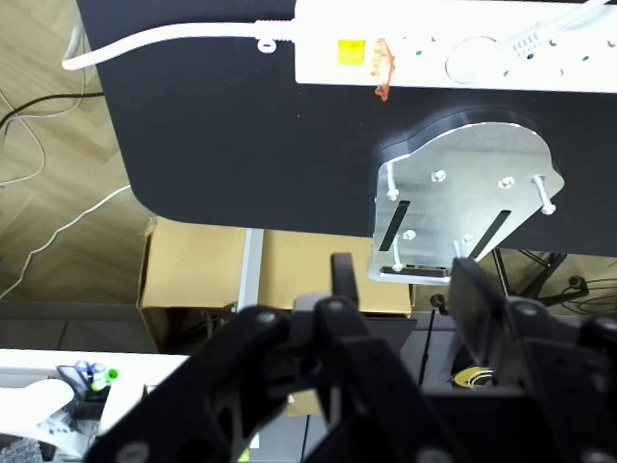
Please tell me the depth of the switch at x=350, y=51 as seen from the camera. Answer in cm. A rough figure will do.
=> 36 cm
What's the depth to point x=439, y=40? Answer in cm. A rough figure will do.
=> 34 cm
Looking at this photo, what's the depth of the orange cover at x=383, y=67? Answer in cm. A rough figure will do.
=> 36 cm
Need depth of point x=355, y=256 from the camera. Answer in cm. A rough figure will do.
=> 143 cm
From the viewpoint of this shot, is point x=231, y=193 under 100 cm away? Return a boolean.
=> true
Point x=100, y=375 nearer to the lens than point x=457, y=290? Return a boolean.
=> false
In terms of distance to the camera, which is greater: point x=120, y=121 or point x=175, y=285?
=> point x=175, y=285
